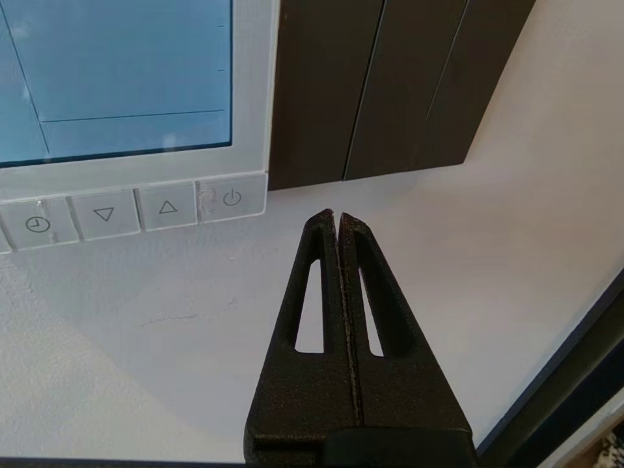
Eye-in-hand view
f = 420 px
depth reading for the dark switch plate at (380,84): 12.7 cm.
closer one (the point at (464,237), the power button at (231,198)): The power button at (231,198).
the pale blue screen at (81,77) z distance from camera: 9.0 cm.
